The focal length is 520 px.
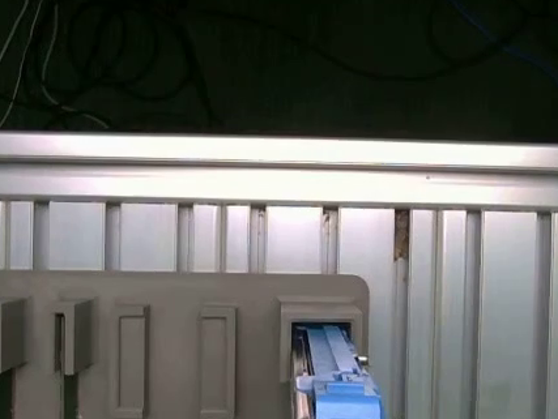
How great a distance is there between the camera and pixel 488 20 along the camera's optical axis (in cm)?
110.5

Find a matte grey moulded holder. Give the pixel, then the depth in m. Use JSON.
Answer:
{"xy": [170, 312], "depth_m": 0.273}

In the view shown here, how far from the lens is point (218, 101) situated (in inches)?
44.38

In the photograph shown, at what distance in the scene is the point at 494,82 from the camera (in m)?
1.102

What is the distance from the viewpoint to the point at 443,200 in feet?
0.928

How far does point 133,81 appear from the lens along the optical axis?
1142 mm

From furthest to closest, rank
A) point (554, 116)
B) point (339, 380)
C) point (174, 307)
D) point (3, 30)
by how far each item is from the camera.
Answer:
point (3, 30)
point (554, 116)
point (174, 307)
point (339, 380)

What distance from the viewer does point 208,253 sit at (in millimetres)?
283

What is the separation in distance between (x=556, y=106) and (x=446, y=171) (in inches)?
38.45

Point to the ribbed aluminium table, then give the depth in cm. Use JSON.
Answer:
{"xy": [536, 312], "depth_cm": 27.8}

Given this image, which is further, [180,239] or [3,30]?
[3,30]

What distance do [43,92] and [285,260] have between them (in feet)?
3.461

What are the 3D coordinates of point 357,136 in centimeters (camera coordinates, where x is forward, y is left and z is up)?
(111.2, -16.9, 15.6)

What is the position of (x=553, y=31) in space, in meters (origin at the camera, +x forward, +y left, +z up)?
(1.099, -0.589, 0.381)

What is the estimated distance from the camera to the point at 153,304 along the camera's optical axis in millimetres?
273

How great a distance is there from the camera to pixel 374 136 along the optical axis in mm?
1111

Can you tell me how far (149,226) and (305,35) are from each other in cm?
92.5

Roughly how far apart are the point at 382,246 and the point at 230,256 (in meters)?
0.083

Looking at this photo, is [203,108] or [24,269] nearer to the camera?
[24,269]
